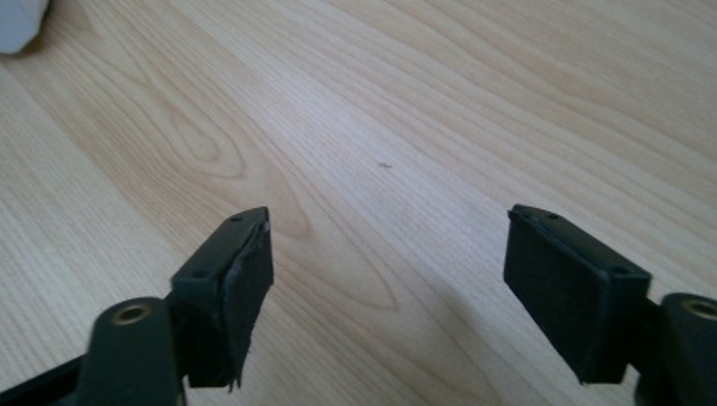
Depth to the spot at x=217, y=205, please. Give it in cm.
13.9
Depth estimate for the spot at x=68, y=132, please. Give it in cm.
15.3
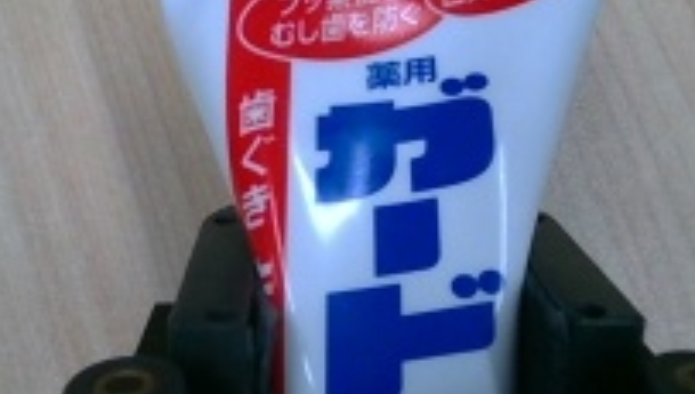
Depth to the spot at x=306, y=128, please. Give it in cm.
7.4
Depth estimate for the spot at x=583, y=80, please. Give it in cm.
13.3
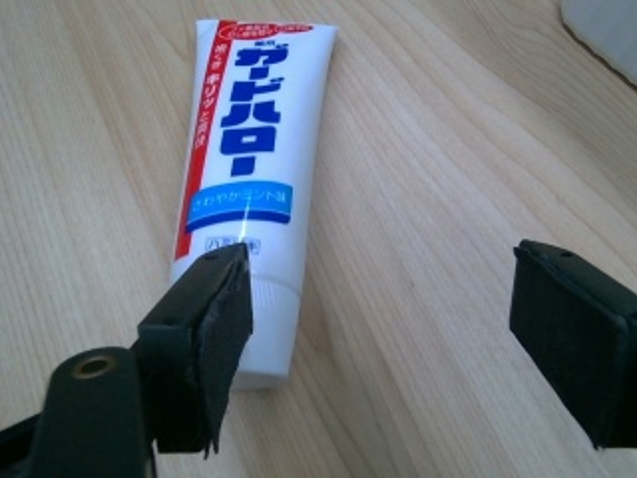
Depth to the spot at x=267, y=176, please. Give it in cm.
13.6
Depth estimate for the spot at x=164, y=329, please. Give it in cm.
6.5
